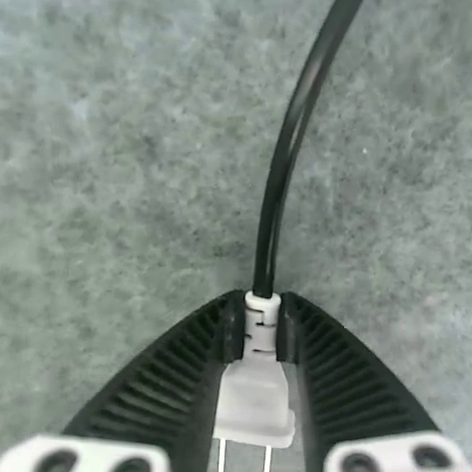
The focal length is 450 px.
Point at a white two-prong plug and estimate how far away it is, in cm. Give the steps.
Pixel: (254, 416)
Edges: (254, 295), (254, 444)
Size in pixels = 444 − 295 = 149 px
Real size ≈ 4.2 cm
Distance = focal length × real size ÷ size in pixels = 450 × 4.2 ÷ 149 = 12.7 cm
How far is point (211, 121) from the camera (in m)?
0.109
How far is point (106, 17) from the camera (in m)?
0.099
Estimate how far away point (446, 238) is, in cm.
12.9
